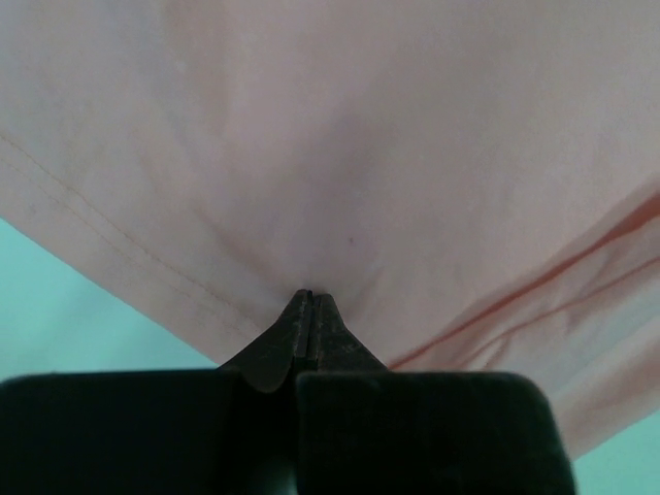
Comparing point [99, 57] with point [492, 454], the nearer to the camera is point [492, 454].
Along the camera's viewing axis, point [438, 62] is 12.0 cm out.
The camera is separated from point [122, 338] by 16.3 cm.
